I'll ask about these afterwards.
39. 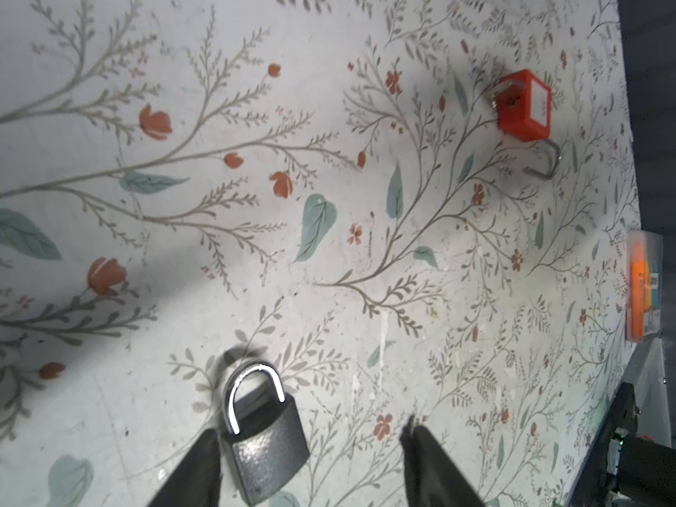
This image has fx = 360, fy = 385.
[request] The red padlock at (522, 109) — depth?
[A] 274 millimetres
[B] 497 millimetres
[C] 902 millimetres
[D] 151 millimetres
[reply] A
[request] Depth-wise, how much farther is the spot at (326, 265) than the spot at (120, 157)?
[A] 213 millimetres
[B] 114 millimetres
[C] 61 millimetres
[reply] C
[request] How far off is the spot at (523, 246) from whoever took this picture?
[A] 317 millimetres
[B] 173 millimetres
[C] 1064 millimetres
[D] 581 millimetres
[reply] A
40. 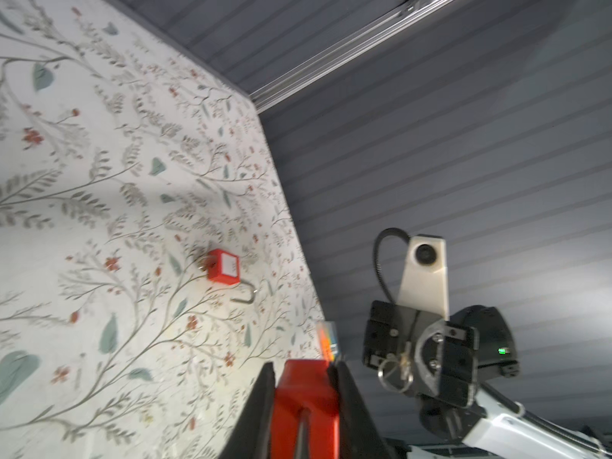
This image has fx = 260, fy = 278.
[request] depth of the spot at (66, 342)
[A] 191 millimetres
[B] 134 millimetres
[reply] A
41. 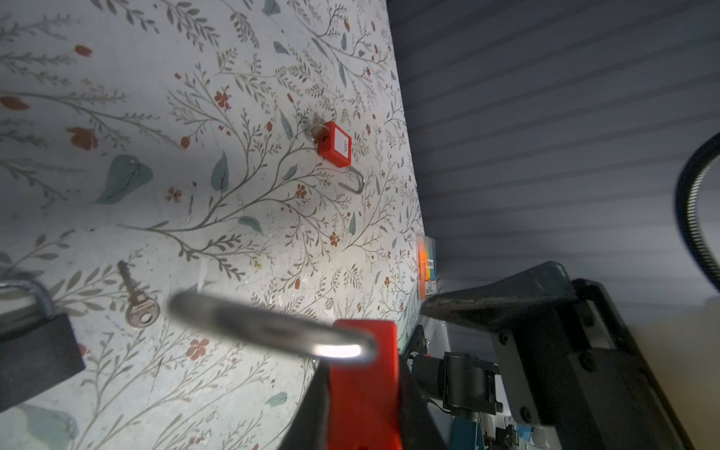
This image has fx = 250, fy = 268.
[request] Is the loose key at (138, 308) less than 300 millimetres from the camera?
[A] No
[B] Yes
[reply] B
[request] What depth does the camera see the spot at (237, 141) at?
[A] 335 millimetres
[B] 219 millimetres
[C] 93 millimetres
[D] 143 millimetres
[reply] B
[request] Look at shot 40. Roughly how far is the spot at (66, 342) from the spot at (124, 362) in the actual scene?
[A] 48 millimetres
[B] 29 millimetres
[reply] A
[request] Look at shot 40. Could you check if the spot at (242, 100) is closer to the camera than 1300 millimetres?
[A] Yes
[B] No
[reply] A
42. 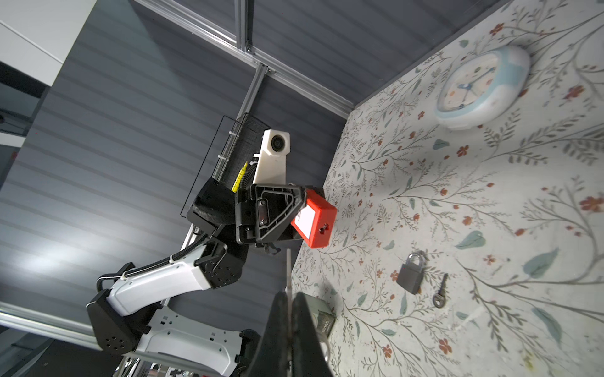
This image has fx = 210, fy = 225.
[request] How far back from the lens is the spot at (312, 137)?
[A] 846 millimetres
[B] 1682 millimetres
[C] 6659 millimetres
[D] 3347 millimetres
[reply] A
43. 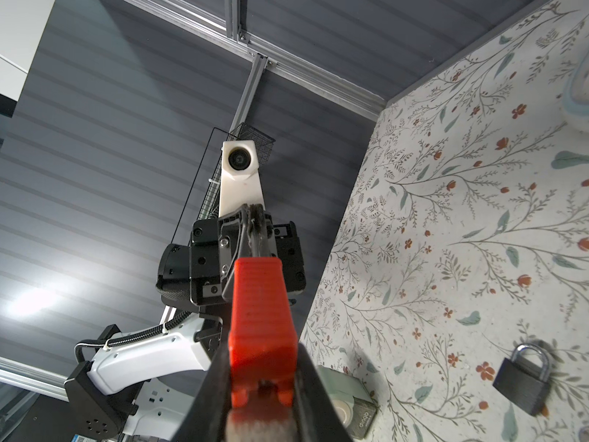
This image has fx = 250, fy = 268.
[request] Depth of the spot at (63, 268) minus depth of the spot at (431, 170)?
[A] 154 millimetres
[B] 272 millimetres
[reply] A
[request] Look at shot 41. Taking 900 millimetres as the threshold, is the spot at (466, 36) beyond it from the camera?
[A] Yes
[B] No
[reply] B
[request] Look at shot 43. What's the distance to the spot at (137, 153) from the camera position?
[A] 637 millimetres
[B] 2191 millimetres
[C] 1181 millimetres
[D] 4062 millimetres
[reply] A
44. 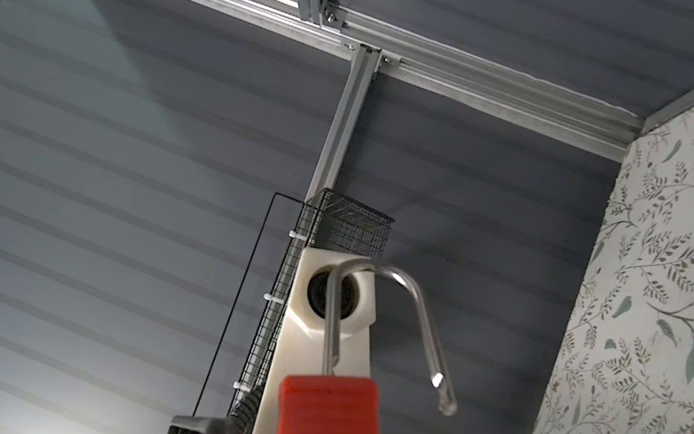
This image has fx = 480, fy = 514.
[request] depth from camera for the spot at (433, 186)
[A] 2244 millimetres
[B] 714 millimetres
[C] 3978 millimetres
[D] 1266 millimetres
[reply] B
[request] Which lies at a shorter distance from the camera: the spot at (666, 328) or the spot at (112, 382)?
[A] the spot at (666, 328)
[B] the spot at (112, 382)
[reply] A
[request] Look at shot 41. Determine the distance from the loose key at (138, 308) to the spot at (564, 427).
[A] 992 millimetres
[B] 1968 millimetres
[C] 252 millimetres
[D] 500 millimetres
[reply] C
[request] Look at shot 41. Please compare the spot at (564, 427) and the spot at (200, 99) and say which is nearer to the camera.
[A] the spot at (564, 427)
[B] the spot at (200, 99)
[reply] A
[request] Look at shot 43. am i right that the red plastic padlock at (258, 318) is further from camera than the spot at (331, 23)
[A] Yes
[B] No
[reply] B
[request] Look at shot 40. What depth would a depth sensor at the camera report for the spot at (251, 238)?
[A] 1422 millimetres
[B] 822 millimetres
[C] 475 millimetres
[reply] C
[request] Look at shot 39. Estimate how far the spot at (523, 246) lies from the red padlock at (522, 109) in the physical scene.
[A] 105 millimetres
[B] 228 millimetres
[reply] A
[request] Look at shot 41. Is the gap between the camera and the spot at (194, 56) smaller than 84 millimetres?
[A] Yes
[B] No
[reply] B
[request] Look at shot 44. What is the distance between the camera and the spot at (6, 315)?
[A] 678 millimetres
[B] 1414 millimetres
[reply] A
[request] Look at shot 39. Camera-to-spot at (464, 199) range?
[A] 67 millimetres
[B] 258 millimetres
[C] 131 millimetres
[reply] B
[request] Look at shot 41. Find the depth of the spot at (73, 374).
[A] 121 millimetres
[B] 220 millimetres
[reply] A
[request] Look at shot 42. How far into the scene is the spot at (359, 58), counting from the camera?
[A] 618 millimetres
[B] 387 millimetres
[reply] A
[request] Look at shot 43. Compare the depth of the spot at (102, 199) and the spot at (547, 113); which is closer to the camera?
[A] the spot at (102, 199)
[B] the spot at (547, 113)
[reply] B
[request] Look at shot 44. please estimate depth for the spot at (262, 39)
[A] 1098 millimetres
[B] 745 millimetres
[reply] B
